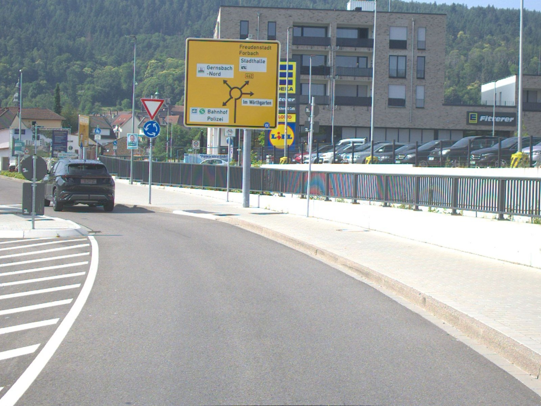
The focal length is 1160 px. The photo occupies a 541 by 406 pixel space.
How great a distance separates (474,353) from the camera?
1019 cm

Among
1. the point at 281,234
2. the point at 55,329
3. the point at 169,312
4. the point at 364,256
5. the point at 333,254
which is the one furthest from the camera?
the point at 281,234

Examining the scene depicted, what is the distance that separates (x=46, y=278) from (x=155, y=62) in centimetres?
2218

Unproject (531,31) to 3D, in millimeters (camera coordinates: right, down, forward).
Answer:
(9359, -6113, 41507)

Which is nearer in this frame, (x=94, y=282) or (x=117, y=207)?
(x=94, y=282)

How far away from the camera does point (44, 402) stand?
309 inches

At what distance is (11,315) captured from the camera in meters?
12.6

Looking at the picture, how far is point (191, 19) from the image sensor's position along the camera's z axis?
37974 millimetres

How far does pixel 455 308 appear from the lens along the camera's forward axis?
12.5 meters

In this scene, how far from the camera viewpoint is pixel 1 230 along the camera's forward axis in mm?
26438

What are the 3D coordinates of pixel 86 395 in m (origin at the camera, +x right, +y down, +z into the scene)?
(-1.27, 1.32, 8.01)

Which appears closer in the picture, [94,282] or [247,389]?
[247,389]

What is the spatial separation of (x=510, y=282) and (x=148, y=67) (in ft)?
85.6

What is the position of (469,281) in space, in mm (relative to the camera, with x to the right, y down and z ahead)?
(2677, 1043, 15533)

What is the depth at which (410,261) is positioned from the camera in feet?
62.0

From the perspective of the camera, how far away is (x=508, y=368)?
9.46 m

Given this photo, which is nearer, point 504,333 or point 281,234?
point 504,333

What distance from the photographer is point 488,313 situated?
39.6ft

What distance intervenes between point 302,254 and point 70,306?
8426mm

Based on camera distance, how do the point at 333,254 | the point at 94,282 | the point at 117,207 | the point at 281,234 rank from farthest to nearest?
1. the point at 117,207
2. the point at 281,234
3. the point at 333,254
4. the point at 94,282

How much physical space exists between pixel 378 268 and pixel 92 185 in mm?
19891

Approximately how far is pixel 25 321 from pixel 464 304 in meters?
4.76

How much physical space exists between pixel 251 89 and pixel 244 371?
29.6 metres
